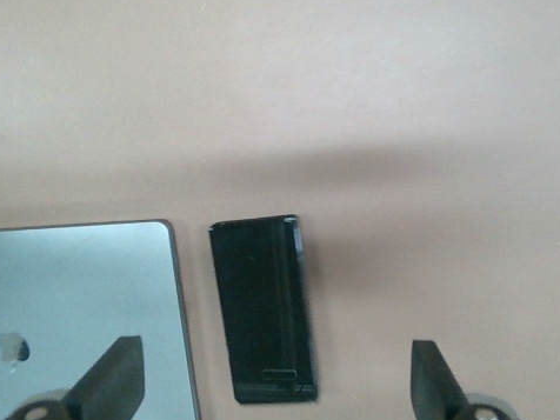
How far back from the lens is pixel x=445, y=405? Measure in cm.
11.4 cm

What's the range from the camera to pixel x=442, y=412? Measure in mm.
114 mm

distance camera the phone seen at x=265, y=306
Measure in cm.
37.2 cm

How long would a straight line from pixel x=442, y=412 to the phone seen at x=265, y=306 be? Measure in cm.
26.4 cm

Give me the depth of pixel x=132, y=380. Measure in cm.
14.9 cm

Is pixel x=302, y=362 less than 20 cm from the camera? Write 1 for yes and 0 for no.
0

